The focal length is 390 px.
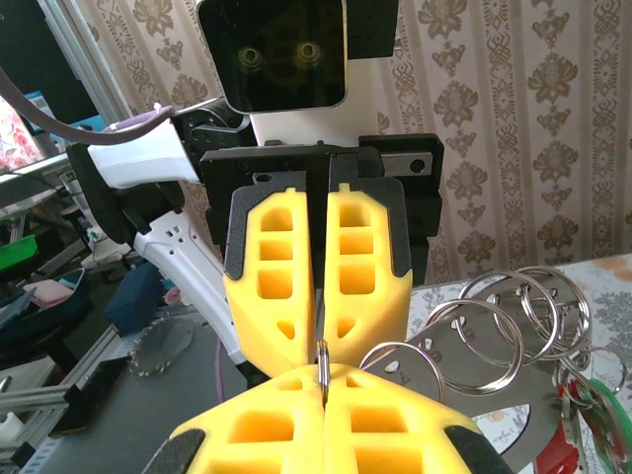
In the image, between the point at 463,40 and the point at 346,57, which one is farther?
the point at 463,40

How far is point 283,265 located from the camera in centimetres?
11.9

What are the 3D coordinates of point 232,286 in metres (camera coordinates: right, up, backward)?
(-0.026, -0.015, -0.116)

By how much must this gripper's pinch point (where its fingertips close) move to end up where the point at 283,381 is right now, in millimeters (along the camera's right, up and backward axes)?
(-9, 5, 13)

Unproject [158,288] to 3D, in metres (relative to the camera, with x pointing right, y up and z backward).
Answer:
(-0.399, -0.130, -0.957)

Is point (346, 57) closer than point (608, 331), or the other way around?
point (346, 57)

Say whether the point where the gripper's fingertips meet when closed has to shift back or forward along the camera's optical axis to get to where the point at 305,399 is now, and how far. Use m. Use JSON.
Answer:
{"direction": "back", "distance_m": 0.020}

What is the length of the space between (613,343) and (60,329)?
4.886 ft

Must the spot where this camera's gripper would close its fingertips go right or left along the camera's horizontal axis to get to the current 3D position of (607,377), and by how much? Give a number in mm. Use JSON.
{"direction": "right", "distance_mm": 342}

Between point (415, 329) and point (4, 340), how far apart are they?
1.284m

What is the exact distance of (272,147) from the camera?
154mm

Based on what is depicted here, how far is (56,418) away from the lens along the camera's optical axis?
0.693 metres

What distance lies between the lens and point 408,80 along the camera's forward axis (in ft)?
1.977

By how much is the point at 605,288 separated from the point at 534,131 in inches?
10.38

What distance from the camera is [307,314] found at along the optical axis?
0.107 metres

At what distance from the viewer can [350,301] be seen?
107mm

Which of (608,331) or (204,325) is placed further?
(204,325)

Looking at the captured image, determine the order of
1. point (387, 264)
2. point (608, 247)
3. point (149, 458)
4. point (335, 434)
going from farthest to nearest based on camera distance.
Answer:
point (608, 247), point (149, 458), point (387, 264), point (335, 434)

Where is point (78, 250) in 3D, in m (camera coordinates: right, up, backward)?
(-2.080, -0.118, -3.306)

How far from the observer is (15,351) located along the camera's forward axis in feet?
4.101

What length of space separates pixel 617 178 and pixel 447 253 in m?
0.301

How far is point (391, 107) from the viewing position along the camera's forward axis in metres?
0.626

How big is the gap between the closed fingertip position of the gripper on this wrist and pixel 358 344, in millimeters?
14

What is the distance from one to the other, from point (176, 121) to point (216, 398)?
1.554 ft

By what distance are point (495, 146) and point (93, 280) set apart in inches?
52.22

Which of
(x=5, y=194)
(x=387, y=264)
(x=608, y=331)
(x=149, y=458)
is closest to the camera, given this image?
(x=387, y=264)

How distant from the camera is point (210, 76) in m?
0.642
